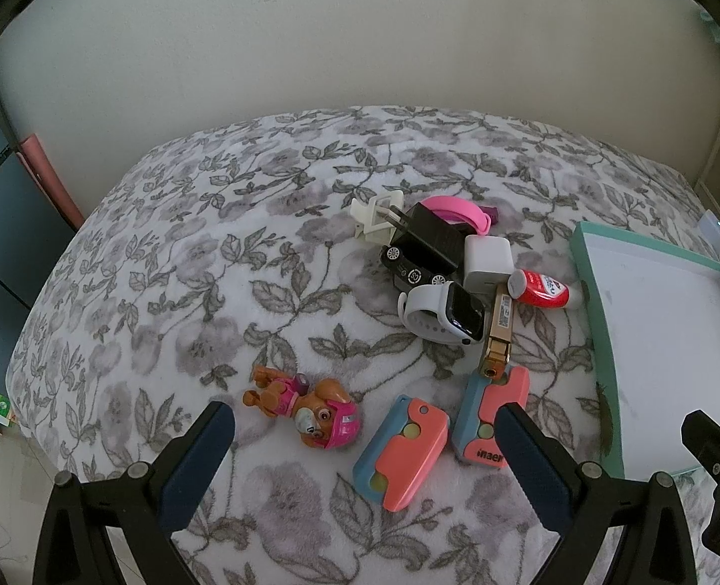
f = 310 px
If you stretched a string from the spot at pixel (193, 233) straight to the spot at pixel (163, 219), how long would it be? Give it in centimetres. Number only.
10.0
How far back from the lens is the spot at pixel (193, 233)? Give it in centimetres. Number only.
35.2
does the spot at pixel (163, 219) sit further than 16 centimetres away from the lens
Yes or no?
yes
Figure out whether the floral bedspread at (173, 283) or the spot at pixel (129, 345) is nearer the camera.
spot at pixel (129, 345)
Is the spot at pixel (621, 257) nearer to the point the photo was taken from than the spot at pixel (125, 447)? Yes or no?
no
